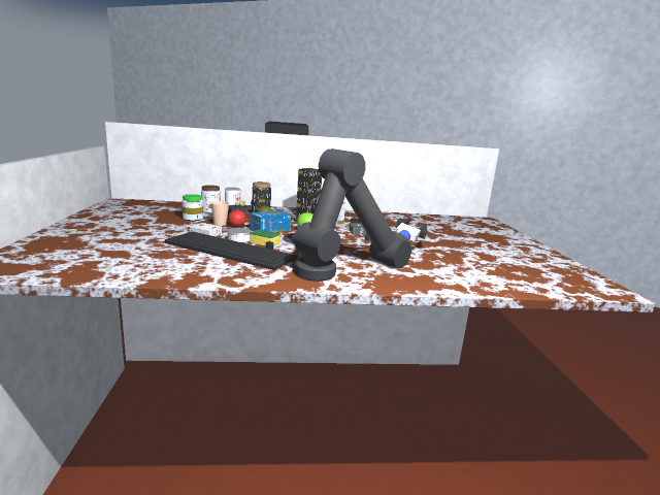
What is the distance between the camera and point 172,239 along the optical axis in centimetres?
140.3

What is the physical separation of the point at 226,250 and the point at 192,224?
1.292ft

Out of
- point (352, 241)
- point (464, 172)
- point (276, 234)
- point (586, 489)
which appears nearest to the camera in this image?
point (276, 234)

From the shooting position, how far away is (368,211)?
4.072 ft

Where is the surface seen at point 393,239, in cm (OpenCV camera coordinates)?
(19.8, -2.4, 131.0)

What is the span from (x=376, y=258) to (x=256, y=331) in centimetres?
124.0

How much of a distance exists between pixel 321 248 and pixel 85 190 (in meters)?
1.190

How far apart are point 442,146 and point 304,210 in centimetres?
82.6

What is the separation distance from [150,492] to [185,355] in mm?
871

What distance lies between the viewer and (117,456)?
5.642ft

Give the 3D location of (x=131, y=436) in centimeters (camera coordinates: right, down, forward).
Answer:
(-86.1, 82.1, 182.5)

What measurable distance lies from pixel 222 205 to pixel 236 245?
315 mm

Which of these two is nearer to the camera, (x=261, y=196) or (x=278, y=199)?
(x=261, y=196)

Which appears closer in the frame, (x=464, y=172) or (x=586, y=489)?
(x=586, y=489)

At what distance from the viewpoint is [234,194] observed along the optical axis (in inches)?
69.19

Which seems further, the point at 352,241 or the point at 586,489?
the point at 586,489

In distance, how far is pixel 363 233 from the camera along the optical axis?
1674 millimetres

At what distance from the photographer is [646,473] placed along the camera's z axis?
6.008ft

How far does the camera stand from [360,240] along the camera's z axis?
1600 millimetres

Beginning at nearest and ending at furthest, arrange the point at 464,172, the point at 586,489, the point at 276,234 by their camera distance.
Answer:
1. the point at 276,234
2. the point at 586,489
3. the point at 464,172

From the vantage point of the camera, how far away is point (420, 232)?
1.489 m

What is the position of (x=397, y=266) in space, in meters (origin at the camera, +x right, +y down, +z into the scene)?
(0.212, 0.060, 1.320)

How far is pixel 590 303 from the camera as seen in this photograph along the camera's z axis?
46.82 inches
